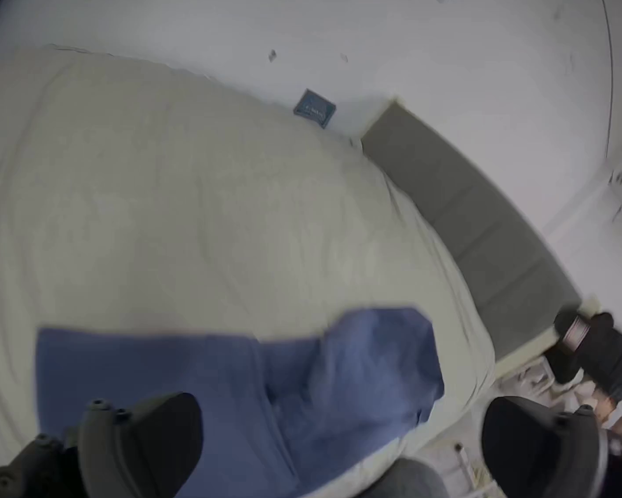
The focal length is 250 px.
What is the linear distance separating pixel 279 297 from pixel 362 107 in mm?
1157

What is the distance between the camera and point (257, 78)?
2.942 feet

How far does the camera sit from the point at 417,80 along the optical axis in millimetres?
1035

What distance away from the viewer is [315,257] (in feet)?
1.289

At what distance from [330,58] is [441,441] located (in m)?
1.847

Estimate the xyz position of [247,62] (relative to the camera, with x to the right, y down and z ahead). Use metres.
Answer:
(-0.281, -0.759, 0.833)

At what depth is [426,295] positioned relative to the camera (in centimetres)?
51.8

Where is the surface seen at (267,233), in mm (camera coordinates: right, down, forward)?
(-64, -23, 366)

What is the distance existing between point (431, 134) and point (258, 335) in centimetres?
94.1

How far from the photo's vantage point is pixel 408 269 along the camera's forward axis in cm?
54.8

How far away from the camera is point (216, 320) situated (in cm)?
23.9

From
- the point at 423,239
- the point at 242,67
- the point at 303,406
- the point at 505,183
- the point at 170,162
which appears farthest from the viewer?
the point at 505,183

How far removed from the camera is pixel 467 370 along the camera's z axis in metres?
0.438

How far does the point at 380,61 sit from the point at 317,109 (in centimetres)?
38.4

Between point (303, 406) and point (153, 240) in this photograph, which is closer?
point (303, 406)

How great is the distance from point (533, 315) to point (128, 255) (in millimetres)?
808

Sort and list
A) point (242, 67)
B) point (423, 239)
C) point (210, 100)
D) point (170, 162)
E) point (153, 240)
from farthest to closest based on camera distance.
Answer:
point (242, 67) > point (423, 239) > point (210, 100) > point (170, 162) > point (153, 240)

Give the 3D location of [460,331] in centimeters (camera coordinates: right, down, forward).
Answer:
(36.7, 20.0, 51.8)

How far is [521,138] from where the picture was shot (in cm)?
142.2

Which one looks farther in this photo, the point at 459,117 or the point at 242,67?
the point at 459,117

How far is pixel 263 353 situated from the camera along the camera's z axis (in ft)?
0.778

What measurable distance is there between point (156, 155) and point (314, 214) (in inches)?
11.72

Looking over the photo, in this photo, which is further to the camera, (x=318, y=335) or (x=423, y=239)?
(x=423, y=239)
